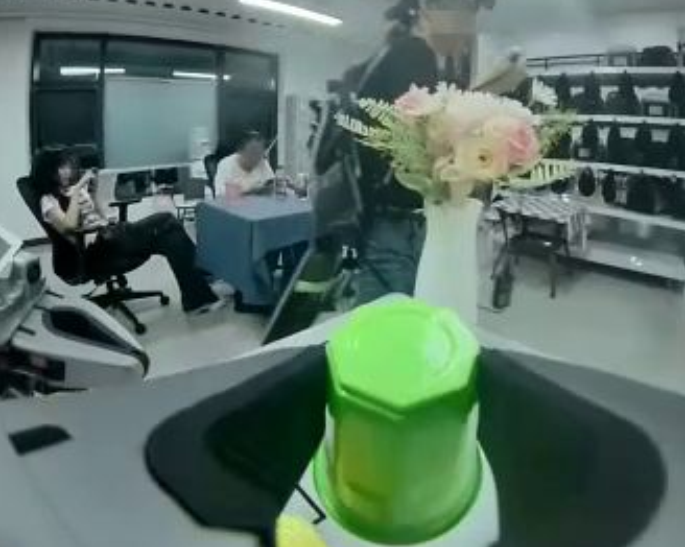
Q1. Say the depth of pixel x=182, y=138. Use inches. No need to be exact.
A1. 167 in

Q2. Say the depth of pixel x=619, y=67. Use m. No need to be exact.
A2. 1.57 m

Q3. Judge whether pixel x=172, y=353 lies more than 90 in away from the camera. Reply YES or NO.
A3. NO

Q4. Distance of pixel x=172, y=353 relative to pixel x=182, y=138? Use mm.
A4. 3691 mm

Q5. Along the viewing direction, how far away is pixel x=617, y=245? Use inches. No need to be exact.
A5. 95 in

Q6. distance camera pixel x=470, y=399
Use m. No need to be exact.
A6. 0.09 m

